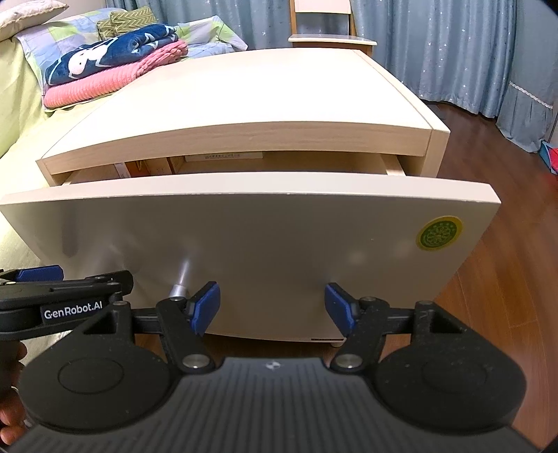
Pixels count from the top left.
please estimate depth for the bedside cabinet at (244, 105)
Roughly 18.5 centimetres.
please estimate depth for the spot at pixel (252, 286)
Roughly 14.7 centimetres.
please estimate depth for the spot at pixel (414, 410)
Roughly 3.6 centimetres.
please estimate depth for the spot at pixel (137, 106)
Roughly 22.8 centimetres.
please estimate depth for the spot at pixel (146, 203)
Roughly 10.7 centimetres.
